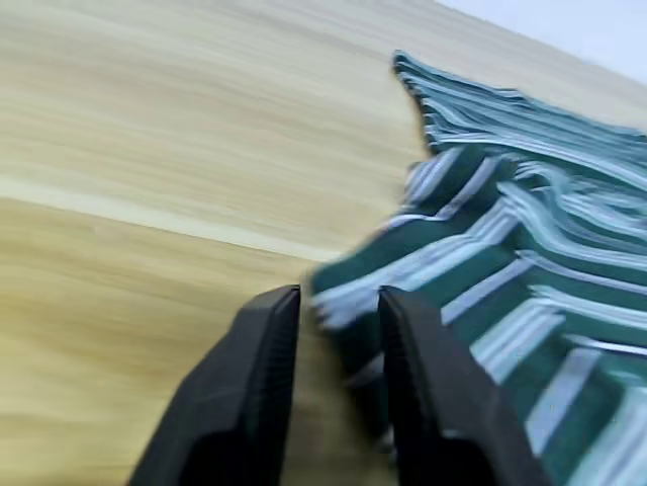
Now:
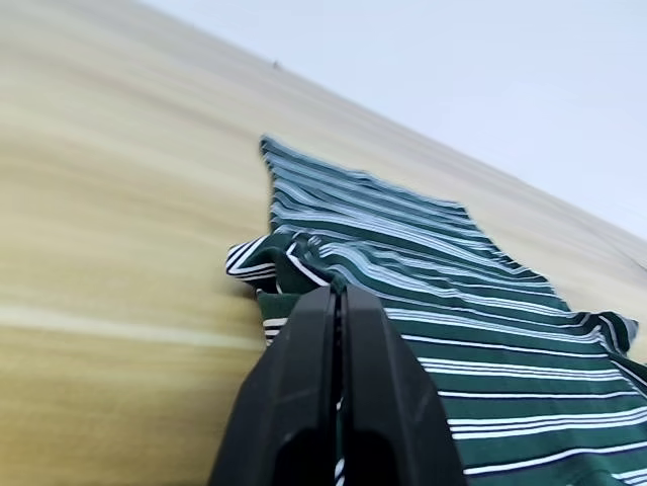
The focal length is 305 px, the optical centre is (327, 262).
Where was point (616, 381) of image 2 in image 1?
out of view
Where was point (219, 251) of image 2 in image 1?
[386, 168]
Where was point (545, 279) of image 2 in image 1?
out of view
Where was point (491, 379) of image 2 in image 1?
out of view
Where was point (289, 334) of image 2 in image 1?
on the gripper
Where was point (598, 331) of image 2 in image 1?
out of view
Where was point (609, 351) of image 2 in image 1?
out of view
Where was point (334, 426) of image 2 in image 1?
on the gripper
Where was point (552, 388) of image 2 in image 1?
out of view
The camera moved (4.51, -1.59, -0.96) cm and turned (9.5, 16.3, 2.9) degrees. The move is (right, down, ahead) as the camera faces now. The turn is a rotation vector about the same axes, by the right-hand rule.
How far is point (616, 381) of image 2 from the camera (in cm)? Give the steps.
Same point in image 1: out of view, so can't triangulate
Depth ≈ 22.4 cm
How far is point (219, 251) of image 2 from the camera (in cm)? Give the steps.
Same point in image 1: (386, 168)
Lens distortion: small
With the camera's turn undone = (386, 168) rotated by (-9.5, -16.3, -2.9) degrees = (294, 222)
Disparity in x = 294 - 219 = 75 px
Pixels from centre = 294 - 327 = -33 px
Depth = (focal length * move right - pixels from centre * move ahead) / disparity = (305 * 4.51 - (-33) * (-0.96)) / 75 = (1375.55 - 31.68) / 75 = 1343.87 / 75 = 17.9 cm
